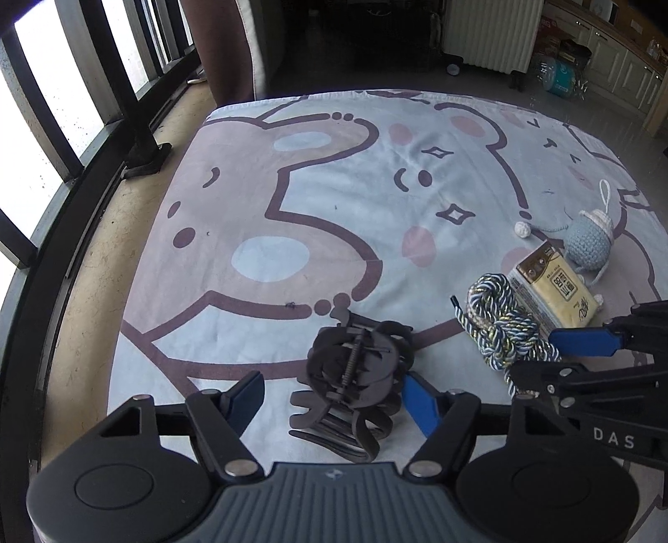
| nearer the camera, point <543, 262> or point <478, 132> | point <543, 262> |
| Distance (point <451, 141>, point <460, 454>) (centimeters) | 36.2 |
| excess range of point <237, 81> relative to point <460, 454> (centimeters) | 33.1 |
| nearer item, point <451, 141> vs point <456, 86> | point <451, 141> |
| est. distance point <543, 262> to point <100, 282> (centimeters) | 48.1 |
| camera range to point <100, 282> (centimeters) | 32.1 |
